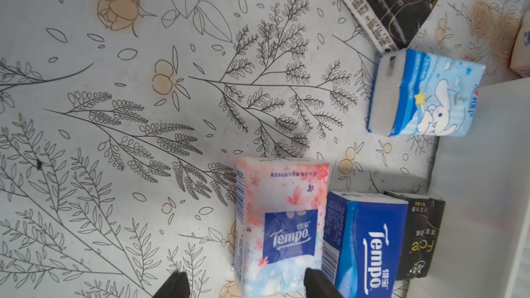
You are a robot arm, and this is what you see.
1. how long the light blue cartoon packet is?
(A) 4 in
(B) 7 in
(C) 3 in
C
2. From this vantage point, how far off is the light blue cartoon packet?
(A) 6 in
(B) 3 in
A
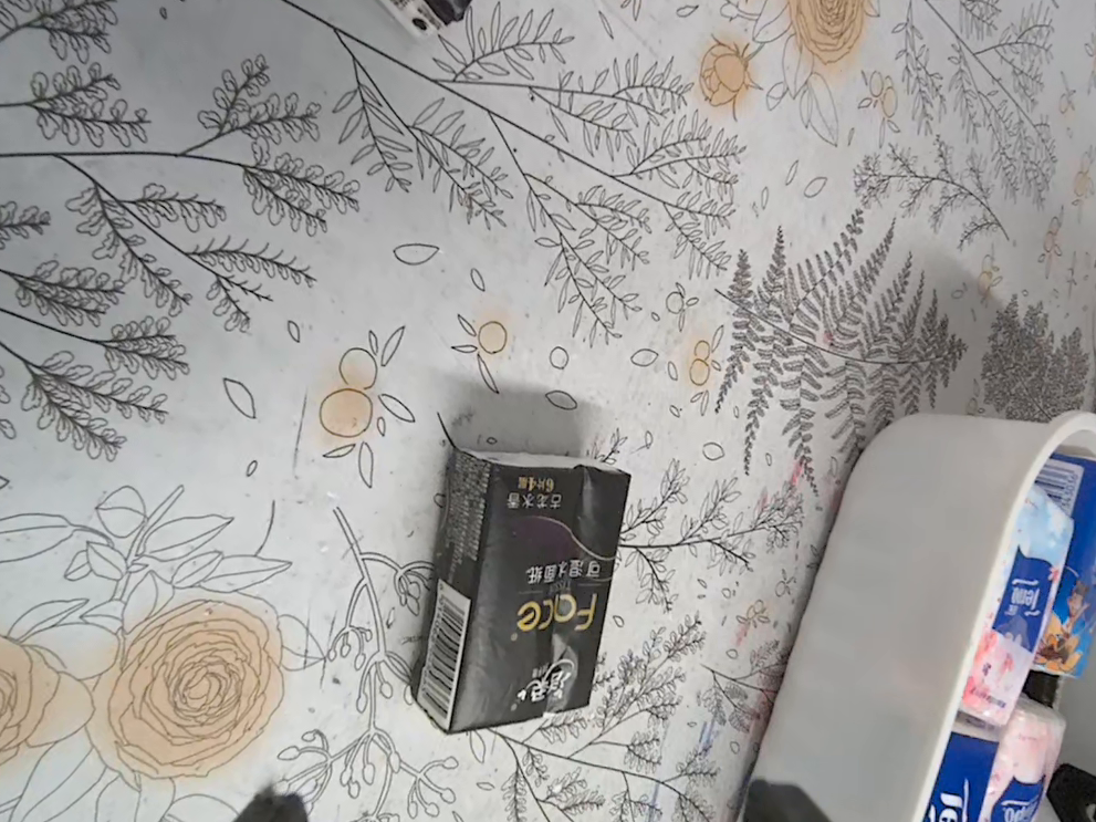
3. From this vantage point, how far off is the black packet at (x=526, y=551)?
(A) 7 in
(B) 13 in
A
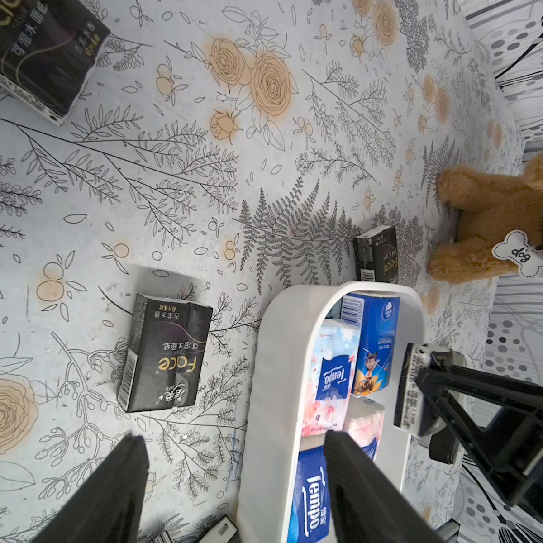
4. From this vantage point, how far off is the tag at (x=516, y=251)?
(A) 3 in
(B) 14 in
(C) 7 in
B
